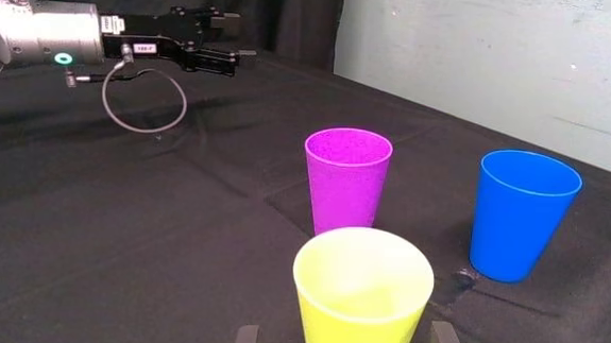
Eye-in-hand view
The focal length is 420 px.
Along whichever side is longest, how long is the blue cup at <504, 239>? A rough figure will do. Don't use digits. nine centimetres
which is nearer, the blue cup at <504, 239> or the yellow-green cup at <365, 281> the yellow-green cup
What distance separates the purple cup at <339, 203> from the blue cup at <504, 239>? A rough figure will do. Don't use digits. eleven centimetres
